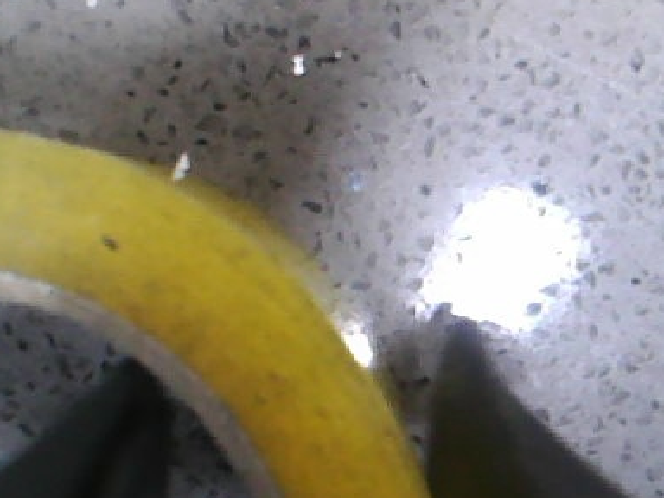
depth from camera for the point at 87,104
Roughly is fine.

13 centimeters.

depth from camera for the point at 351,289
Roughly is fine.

14 centimeters.

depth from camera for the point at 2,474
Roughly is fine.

9 centimeters.

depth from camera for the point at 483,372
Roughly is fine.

12 centimeters.

